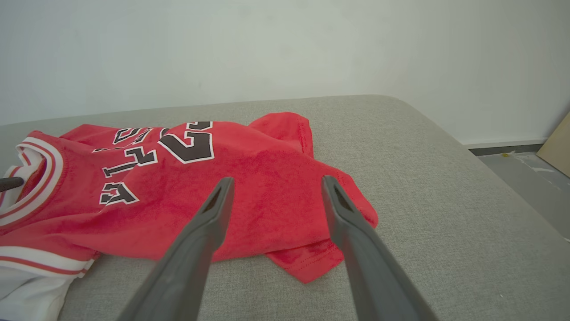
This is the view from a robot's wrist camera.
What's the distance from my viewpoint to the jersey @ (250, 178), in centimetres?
It's roughly 22.9 centimetres from the lens.

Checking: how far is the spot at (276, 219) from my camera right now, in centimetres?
Roughly 21.6 centimetres.

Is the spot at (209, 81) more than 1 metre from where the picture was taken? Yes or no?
No

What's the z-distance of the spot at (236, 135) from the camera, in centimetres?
I'd estimate 25.4 centimetres.

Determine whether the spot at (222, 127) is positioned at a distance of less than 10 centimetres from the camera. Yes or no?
No

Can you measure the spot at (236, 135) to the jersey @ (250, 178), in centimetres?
That's roughly 5.9 centimetres.

